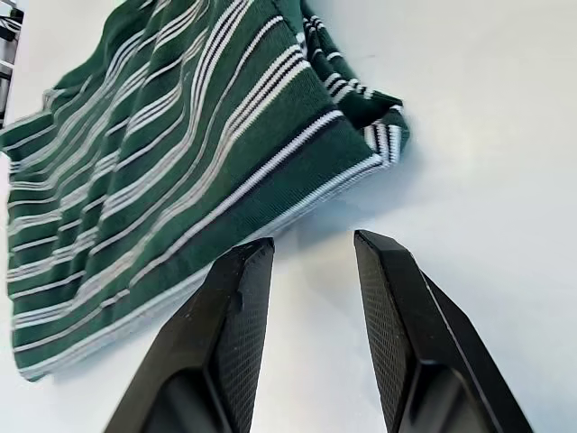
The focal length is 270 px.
Let me know the depth of the spot at pixel (294,208). [inches] Round it. Say it as you would aloud. Answer: four inches
Let me know the depth of the spot at pixel (76,147). [inches] Round it. Say it as you would aloud. Answer: ten inches
Let me know the depth of the spot at pixel (161,124). [inches] Round it. Say it as you would aloud. Answer: seven inches
Let me know the depth of the spot at pixel (156,180). [inches] Round it. Say it as you would aloud. Answer: seven inches
